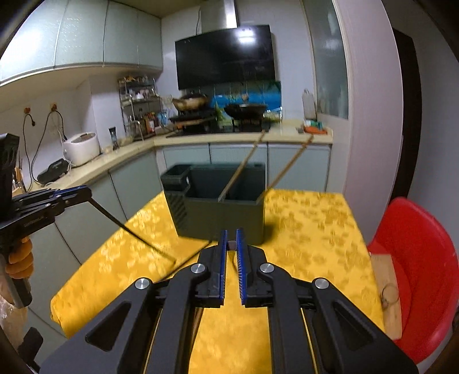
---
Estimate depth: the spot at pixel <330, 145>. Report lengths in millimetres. 887 mm
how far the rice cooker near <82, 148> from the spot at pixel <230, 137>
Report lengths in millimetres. 993 mm
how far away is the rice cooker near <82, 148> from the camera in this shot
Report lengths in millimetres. 834 mm
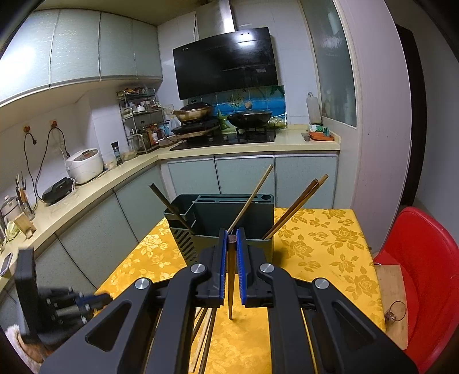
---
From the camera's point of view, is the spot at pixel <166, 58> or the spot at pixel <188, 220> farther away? The spot at pixel <166, 58>
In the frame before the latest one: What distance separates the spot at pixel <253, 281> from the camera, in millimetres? 72 mm
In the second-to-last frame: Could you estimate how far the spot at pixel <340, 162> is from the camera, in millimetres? 764 mm
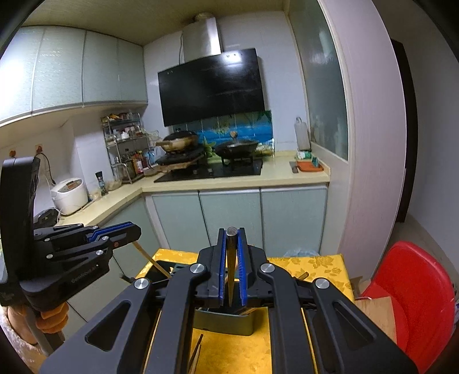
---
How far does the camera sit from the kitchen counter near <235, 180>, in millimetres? 977 mm
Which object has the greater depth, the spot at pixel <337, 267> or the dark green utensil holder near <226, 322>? The spot at pixel <337, 267>
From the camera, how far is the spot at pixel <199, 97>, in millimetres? 1225 mm
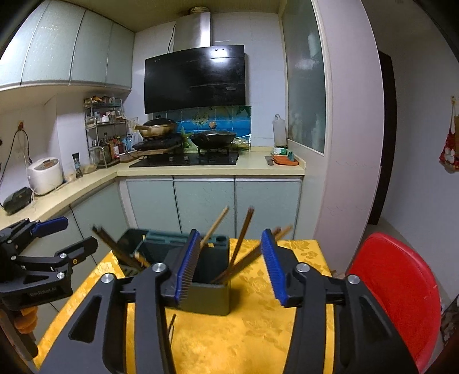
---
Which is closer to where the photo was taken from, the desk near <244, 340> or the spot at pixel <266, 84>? The desk near <244, 340>
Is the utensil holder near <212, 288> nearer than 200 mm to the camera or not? No
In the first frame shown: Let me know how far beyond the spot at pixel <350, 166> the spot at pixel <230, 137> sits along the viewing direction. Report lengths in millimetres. 375 mm
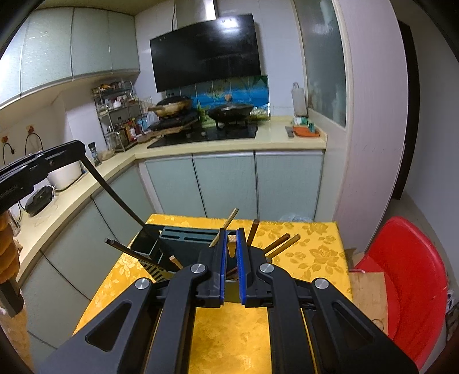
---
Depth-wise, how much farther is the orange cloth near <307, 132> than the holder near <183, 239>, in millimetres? 591 mm
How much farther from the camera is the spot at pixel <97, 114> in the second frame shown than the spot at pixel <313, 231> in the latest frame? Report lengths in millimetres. 502 mm
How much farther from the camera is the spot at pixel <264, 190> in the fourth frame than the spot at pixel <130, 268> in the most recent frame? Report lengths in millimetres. 553 mm
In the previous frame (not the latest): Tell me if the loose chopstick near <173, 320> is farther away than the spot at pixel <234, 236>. No
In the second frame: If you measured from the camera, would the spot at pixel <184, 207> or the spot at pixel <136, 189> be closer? The spot at pixel <184, 207>
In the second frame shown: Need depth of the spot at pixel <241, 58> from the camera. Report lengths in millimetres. 1082 mm
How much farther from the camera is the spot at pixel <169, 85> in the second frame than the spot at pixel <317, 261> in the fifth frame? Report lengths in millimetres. 1051 mm
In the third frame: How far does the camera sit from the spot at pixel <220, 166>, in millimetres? 1270 mm
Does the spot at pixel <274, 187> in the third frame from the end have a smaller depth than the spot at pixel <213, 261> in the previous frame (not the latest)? No
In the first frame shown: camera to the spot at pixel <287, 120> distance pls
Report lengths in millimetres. 1383 mm
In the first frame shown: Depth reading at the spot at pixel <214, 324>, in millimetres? 219 mm
